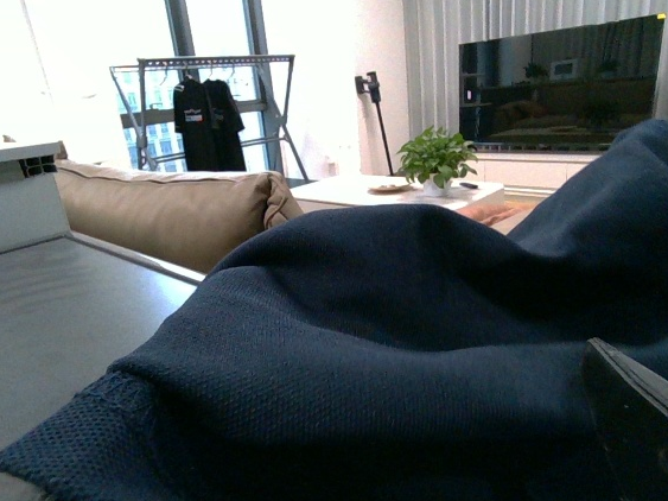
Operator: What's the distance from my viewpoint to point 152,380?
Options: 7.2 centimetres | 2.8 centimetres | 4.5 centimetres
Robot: 7.2 centimetres
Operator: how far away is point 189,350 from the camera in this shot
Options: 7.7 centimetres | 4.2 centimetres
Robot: 7.7 centimetres
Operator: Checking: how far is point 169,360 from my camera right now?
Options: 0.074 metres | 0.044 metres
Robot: 0.074 metres
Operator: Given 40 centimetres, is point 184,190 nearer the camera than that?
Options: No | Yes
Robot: No
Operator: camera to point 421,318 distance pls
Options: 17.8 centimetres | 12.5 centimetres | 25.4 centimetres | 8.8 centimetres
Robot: 12.5 centimetres
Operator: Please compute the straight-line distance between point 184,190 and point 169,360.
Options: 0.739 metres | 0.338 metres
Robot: 0.739 metres
